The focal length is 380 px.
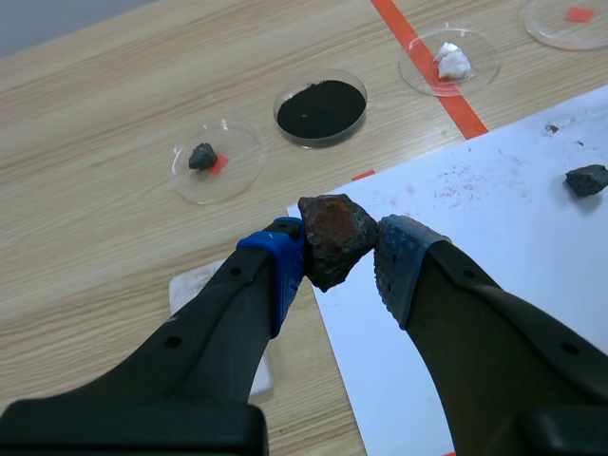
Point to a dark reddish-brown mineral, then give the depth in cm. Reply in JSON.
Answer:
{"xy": [332, 237], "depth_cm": 12.5}

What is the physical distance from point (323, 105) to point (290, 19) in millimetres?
152

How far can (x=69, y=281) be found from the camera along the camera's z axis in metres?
0.323

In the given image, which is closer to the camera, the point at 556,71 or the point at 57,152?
the point at 556,71

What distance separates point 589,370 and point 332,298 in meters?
0.212

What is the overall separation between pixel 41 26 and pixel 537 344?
2.447ft

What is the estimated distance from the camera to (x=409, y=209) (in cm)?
29.3

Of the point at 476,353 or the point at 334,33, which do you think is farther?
the point at 334,33

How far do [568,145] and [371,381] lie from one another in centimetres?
23.8

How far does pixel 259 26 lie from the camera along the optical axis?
1.426 feet

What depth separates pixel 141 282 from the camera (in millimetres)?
309

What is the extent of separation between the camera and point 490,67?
34.2 centimetres

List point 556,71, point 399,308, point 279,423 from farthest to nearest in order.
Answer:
point 556,71
point 279,423
point 399,308

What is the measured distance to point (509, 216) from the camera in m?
0.276

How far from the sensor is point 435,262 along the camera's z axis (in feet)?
0.341

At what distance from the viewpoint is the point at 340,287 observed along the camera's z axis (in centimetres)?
27.6

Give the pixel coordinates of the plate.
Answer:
(195, 286)

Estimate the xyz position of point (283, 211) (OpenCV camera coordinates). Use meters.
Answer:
(-0.020, -0.020, 0.314)

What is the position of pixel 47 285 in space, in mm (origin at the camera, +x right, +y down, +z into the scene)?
(-228, 45, 326)
